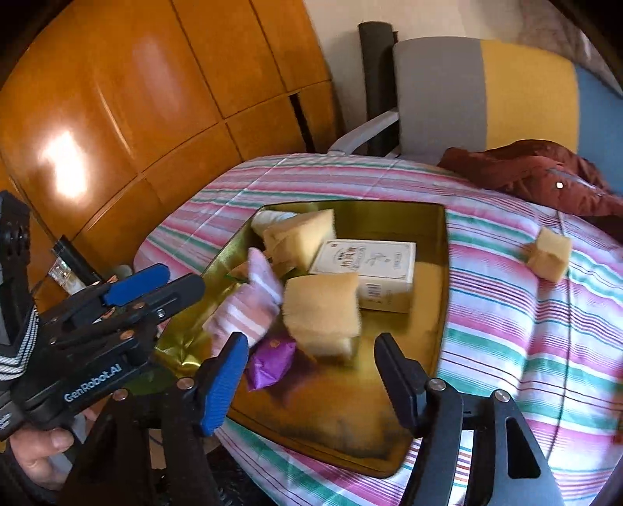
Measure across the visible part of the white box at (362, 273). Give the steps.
Actual size ~ 9.3 cm
Endpoints: (310, 268), (413, 278)
Size in the image = sqrt((413 - 310)**2 + (278 - 268)**2) = 103 px
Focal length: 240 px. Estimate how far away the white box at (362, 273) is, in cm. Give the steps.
Depth = focal length * actual size / size in the image = 240 * 9.3 / 103 = 21.7 cm
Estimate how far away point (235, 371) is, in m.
0.09
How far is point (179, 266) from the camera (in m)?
0.39
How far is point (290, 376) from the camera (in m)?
0.20
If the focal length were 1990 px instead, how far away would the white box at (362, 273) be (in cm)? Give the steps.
Depth = focal length * actual size / size in the image = 1990 * 9.3 / 103 = 179.7 cm
